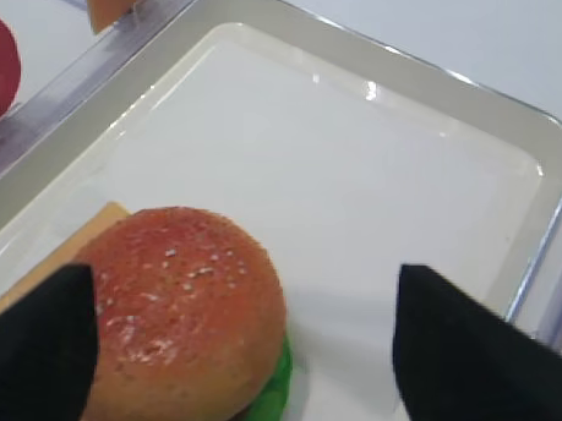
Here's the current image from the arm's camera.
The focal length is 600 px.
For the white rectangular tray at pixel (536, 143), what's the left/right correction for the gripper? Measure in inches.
For the fingers to line up with the white rectangular tray at pixel (536, 143), the hand should shift 6.6 in right.
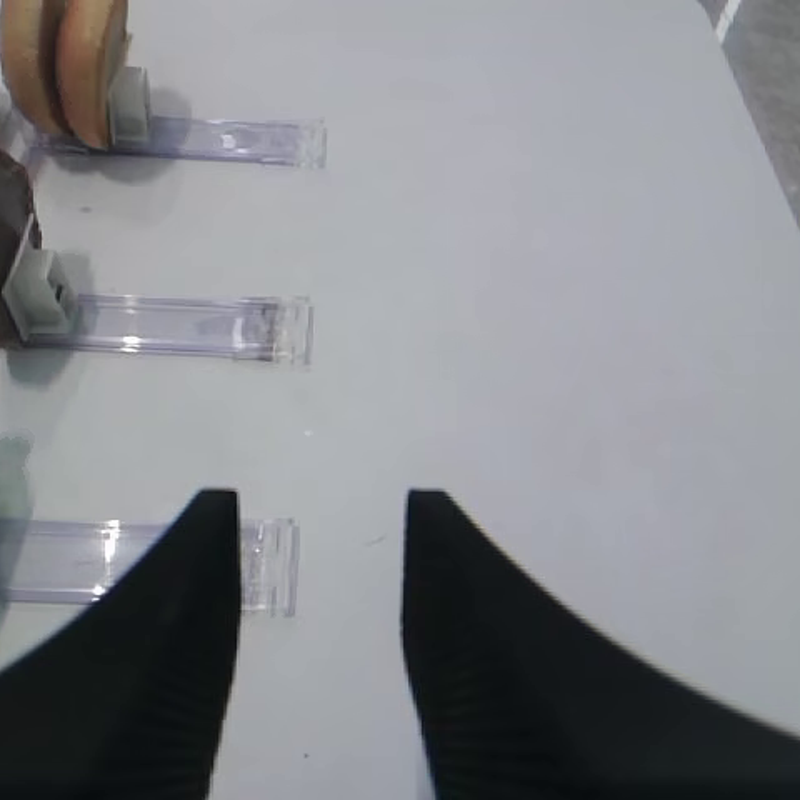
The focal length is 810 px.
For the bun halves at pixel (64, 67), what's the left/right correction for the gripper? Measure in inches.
For the fingers to line up with the bun halves at pixel (64, 67), the hand should shift 5.2 in left.
